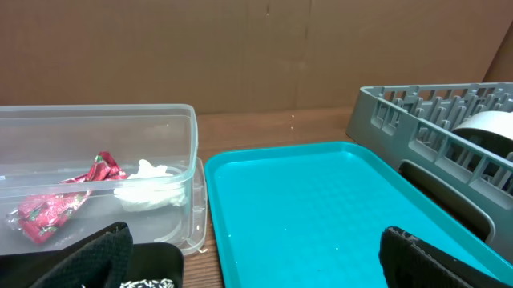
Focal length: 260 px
The tray near [309, 199] is located 293 millimetres from the end effector's fingertips.
